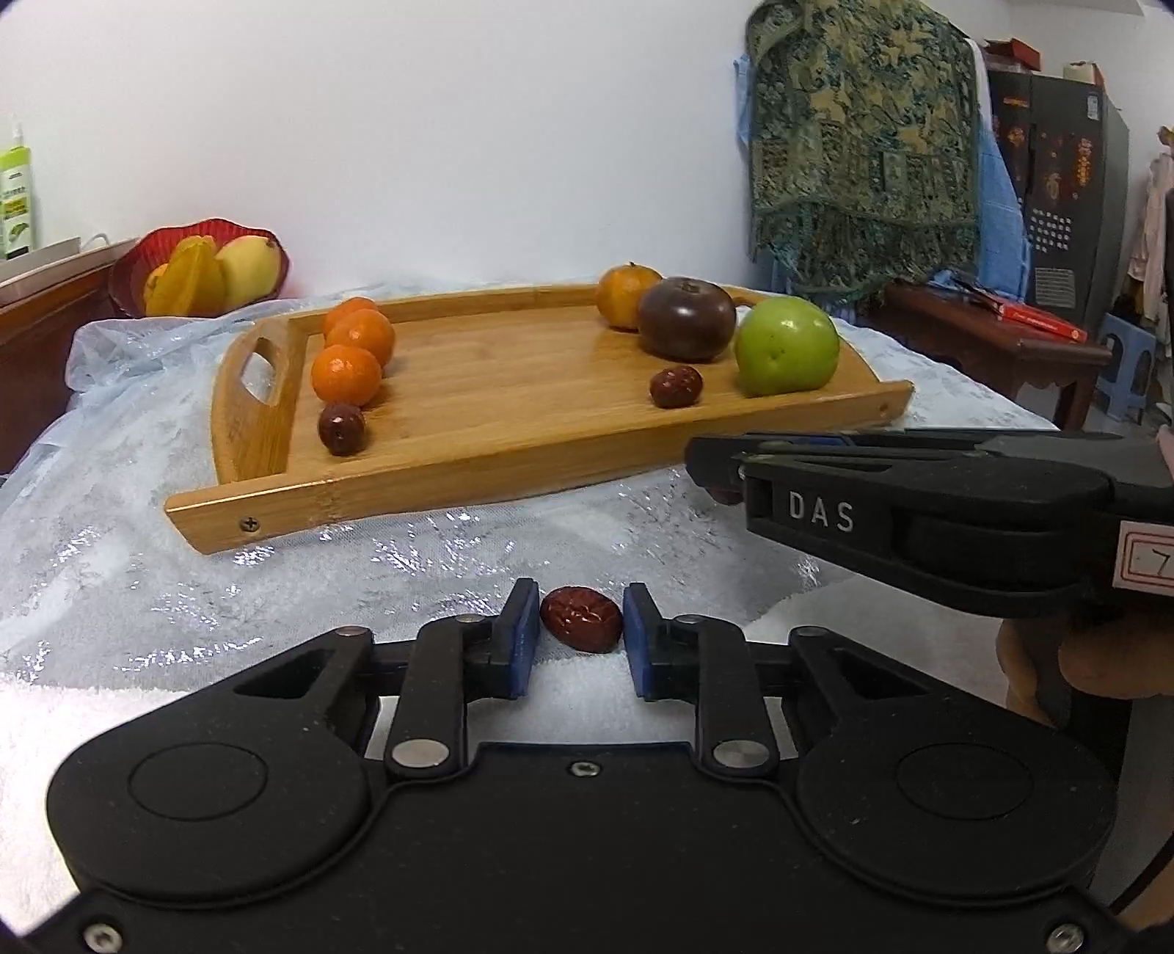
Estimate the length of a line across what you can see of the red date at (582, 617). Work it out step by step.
True span ≈ 1.7 cm
Edge pixels: (568, 646), (596, 590)
Span in pixels = √((596 - 568)² + (646 - 590)²) = 63 px
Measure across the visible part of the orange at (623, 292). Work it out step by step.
True span ≈ 5.0 cm
Edge pixels: (608, 326), (637, 264)
Span in pixels = √((637 - 608)² + (326 - 264)²) = 68 px
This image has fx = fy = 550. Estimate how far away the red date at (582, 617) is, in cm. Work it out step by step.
Distance from the camera = focal length · true span / span in pixels = 550 · 1.7 / 63 = 14.8 cm
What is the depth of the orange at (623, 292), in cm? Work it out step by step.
Distance from the camera = focal length · true span / span in pixels = 550 · 5.0 / 68 = 40.4 cm
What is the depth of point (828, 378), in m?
0.270
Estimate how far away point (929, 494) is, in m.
0.079
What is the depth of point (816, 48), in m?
0.625
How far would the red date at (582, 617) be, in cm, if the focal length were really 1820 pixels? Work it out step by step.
Distance from the camera = focal length · true span / span in pixels = 1820 · 1.7 / 63 = 49.1 cm
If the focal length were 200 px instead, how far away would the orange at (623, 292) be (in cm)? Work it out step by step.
Distance from the camera = focal length · true span / span in pixels = 200 · 5.0 / 68 = 14.7 cm
